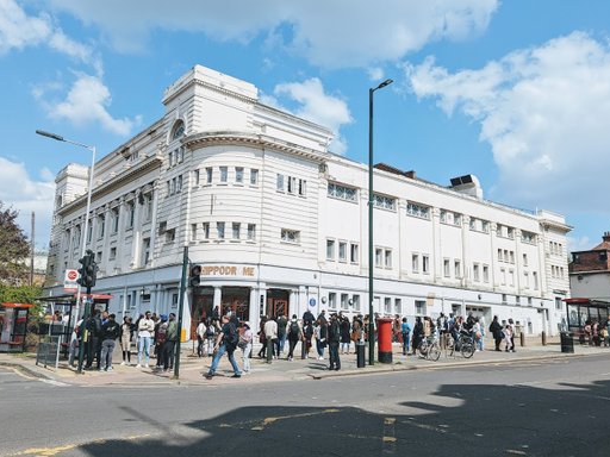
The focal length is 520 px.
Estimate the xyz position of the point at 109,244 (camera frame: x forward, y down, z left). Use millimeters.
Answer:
(45758, 1418, 17322)

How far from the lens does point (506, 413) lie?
9.26 metres

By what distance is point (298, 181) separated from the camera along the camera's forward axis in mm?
35716

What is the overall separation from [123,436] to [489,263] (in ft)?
154

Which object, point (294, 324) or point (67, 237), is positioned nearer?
point (294, 324)

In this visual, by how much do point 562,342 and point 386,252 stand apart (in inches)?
616

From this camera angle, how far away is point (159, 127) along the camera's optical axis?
4097 centimetres

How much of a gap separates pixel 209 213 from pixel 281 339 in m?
12.6

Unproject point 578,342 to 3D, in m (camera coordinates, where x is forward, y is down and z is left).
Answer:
(36.34, 7.87, -18.91)

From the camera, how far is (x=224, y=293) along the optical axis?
1248 inches

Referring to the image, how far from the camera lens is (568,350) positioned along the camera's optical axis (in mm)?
27351

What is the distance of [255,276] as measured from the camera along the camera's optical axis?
104 ft

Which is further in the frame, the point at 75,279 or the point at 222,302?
the point at 222,302

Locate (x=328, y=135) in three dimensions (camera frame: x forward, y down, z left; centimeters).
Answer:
(4338, -778, -193)

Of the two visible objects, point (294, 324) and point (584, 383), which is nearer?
point (584, 383)

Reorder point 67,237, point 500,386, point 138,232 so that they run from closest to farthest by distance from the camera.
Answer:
point 500,386, point 138,232, point 67,237

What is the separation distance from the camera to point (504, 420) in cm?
859

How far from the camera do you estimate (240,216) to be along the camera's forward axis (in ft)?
107

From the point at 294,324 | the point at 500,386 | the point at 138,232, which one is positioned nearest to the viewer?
the point at 500,386

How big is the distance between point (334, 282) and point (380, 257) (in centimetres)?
599

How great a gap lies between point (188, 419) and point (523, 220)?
2075 inches

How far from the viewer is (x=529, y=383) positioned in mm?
13761

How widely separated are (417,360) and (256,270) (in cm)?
1308
